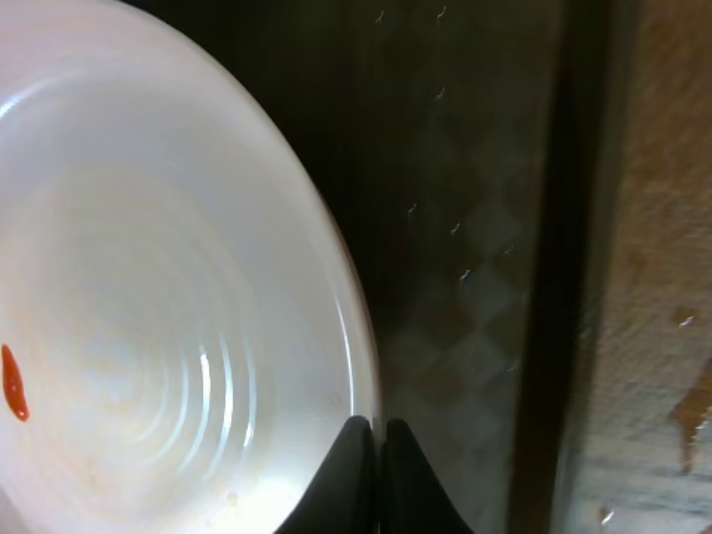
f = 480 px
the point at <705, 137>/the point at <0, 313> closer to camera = point at <705, 137>
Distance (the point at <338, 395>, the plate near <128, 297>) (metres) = 0.070
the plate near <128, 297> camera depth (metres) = 0.145
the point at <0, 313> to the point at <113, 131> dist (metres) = 0.073
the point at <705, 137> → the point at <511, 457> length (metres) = 0.097
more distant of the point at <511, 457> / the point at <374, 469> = point at <511, 457>
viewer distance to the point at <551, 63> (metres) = 0.122
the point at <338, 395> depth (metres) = 0.128
